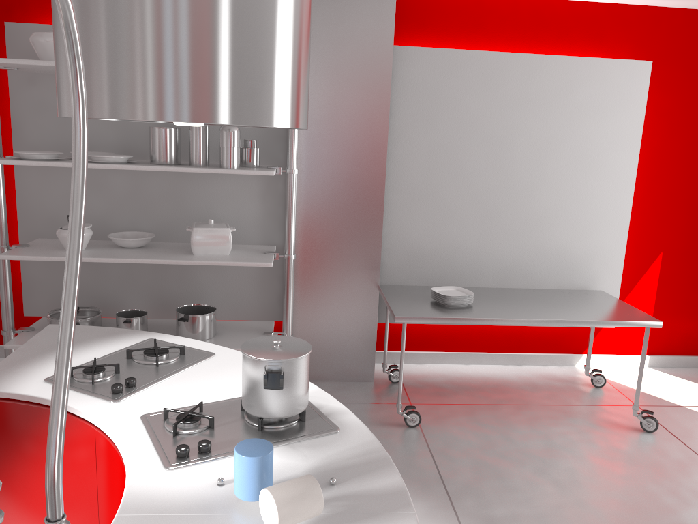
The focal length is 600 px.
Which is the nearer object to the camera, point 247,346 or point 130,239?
point 247,346

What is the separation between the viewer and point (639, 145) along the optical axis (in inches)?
158

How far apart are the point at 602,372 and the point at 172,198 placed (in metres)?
3.33

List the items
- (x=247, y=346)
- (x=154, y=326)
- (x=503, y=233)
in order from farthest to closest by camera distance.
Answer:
(x=503, y=233) → (x=154, y=326) → (x=247, y=346)

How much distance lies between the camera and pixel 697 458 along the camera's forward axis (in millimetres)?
3315

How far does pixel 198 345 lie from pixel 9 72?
252 centimetres

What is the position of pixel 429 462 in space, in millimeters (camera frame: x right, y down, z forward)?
(419, 1042, 3137)

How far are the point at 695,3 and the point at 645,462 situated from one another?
2966mm

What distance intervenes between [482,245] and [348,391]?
1315mm

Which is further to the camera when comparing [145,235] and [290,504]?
[145,235]

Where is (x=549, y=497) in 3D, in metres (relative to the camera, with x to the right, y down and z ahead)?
(0.96, 1.12, 2.88)

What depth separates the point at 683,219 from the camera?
4459mm

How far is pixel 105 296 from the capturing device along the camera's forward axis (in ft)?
12.9

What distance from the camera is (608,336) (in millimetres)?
4605

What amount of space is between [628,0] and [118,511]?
4.25 m

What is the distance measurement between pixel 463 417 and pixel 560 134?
1922mm

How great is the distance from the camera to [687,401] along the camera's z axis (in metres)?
4.06

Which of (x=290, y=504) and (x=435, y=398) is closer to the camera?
(x=290, y=504)

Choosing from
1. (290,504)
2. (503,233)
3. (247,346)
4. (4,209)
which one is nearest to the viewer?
(290,504)

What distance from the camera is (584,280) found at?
418cm

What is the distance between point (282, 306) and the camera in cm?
404

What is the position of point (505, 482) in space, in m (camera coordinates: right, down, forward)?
(0.77, 1.09, 2.99)

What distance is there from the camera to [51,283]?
389 centimetres
